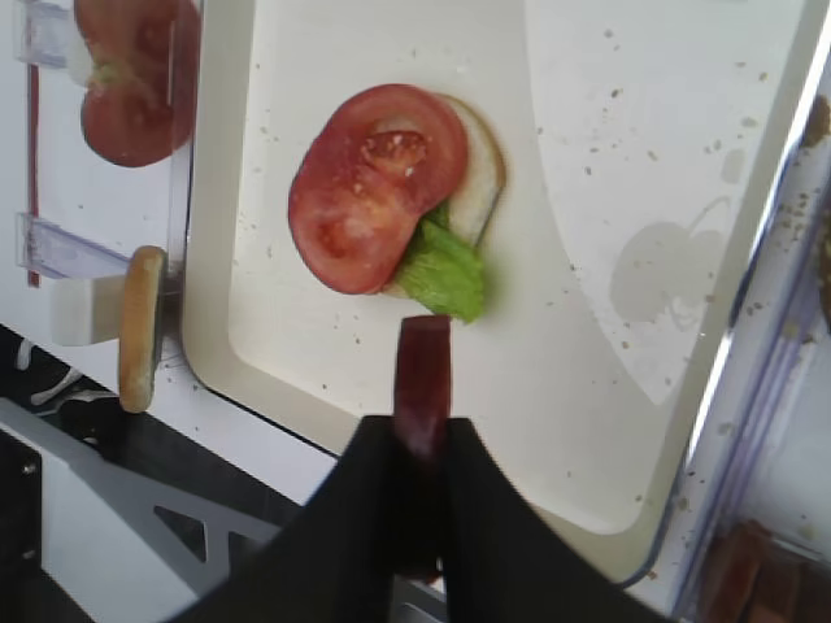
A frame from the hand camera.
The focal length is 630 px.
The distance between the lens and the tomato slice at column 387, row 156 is 10.2 in.
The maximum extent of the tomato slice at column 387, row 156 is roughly 3.6 in.
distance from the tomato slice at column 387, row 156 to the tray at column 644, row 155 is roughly 3.9 in
